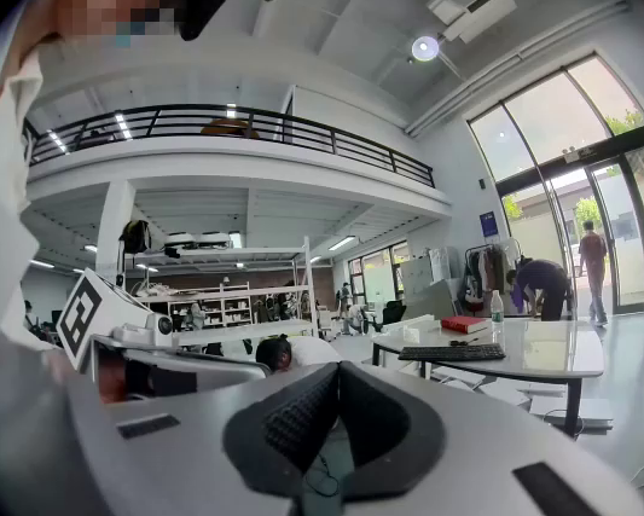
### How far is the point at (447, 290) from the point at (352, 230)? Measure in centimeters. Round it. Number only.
275

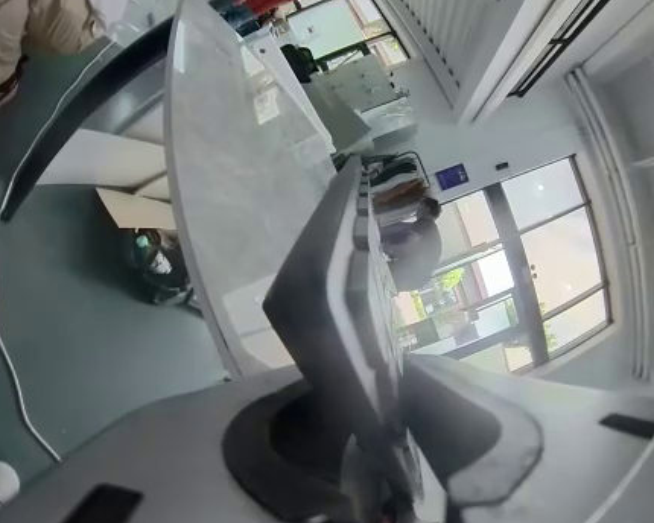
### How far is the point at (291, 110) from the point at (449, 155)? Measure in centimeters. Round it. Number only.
315

